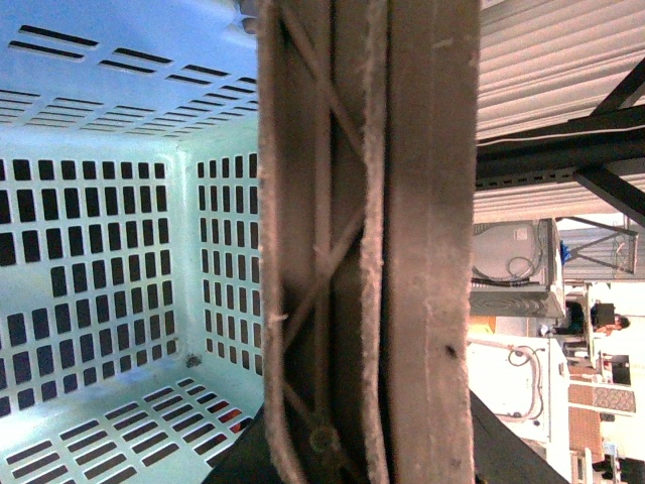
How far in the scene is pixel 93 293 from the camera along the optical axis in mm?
300

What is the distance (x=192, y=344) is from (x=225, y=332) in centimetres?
4.8

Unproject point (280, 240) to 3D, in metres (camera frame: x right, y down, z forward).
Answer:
(-0.008, -0.001, 0.076)

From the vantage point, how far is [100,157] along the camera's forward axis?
0.941ft

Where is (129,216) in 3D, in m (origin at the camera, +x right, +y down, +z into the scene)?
(-0.151, -0.025, 0.314)

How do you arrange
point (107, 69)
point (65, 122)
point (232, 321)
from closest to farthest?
1. point (107, 69)
2. point (65, 122)
3. point (232, 321)

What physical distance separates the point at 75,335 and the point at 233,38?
0.252 meters

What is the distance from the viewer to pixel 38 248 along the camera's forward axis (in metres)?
0.269

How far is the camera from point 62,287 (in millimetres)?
284

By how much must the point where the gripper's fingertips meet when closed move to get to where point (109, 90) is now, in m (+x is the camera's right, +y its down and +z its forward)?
(-0.110, -0.096, 0.088)

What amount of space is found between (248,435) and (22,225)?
0.264 meters

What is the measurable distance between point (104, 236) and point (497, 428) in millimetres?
304

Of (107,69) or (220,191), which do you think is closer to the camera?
(107,69)

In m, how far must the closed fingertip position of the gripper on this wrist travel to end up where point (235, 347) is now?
0.249

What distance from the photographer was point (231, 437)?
29.0 centimetres

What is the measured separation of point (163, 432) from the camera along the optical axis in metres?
0.289

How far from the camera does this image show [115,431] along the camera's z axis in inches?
11.24

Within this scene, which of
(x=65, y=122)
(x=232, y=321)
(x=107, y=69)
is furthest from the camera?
(x=232, y=321)

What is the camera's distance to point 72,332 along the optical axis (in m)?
0.292

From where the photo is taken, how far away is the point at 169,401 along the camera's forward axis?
0.321m

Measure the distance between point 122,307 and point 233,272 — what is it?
3.66 inches

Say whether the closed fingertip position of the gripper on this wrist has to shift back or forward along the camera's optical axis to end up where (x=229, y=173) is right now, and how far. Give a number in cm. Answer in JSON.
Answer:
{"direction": "forward", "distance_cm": 20.3}

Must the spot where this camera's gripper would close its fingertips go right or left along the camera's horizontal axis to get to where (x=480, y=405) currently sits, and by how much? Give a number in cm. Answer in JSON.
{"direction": "right", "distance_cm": 2.4}

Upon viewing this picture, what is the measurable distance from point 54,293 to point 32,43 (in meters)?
0.195

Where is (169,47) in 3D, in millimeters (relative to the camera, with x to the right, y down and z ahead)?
(-58, -76, 151)

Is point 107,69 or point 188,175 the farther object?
point 188,175
